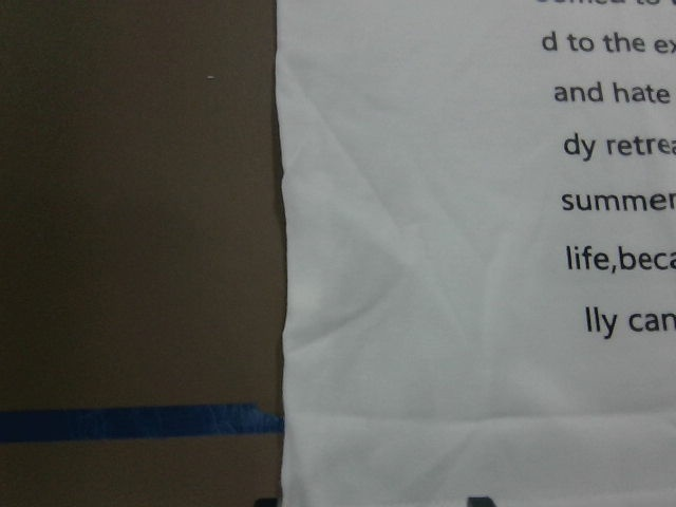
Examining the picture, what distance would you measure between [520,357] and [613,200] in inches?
2.80

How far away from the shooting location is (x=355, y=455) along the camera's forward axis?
0.531 feet

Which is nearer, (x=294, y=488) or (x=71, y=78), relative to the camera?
(x=294, y=488)

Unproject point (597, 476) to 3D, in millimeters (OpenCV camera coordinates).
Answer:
(86, 74, 163)

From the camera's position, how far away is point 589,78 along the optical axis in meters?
0.20

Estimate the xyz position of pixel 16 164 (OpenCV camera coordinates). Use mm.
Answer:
(-117, -33, 178)

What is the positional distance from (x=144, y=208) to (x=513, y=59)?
0.505 ft

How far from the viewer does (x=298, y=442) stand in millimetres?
162

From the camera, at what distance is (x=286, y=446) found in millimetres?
163

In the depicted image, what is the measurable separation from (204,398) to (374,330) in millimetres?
62

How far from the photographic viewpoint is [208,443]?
0.531ft

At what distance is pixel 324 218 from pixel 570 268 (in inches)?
3.61

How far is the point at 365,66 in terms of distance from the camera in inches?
7.57

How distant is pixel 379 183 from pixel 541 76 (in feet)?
0.26

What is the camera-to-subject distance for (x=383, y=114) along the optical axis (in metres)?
0.19

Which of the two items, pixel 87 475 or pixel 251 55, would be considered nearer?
pixel 87 475

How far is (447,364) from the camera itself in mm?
170

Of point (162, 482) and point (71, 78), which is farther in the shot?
point (71, 78)

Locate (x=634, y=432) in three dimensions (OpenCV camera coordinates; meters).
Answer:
(0.101, 0.060, 0.168)

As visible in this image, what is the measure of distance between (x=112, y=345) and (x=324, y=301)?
7.3 cm

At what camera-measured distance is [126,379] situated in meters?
0.16
